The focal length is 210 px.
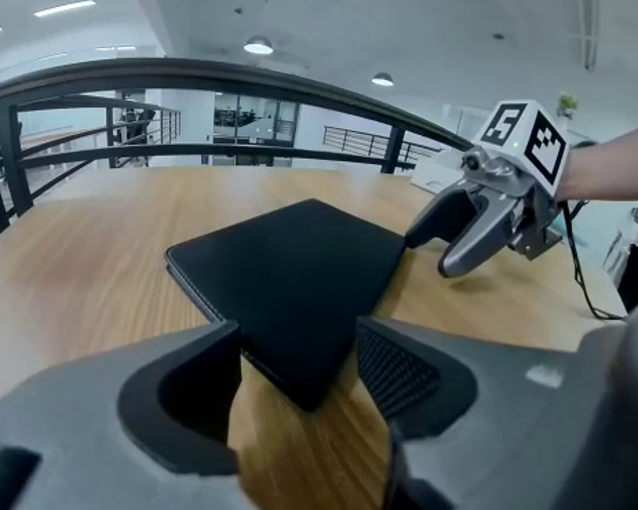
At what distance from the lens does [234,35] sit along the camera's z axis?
2.94 m

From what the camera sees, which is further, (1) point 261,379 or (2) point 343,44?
(2) point 343,44

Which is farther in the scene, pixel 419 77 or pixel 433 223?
pixel 419 77

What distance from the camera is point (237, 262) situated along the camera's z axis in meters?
0.13

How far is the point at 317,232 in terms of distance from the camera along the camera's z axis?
0.18m

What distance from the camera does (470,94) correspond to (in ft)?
12.12

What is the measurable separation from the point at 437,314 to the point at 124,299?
0.25 m

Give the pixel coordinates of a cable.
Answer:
(579,280)

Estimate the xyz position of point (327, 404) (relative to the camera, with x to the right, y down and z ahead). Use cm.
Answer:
(0.5, 7.3, 9.4)

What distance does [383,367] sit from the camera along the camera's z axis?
78 millimetres

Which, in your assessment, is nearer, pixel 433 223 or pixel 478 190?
pixel 478 190

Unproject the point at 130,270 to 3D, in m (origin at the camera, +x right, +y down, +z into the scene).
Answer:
(-0.155, 0.019, 0.135)

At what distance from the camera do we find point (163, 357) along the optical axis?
0.05m

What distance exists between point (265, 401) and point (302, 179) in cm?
42.7

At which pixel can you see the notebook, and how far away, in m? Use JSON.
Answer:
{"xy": [291, 273], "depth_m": 0.138}

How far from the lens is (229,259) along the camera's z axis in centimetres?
13.2

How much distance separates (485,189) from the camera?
18.5 centimetres

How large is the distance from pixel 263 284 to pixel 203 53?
22.294 feet

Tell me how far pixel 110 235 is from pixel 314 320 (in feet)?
0.74
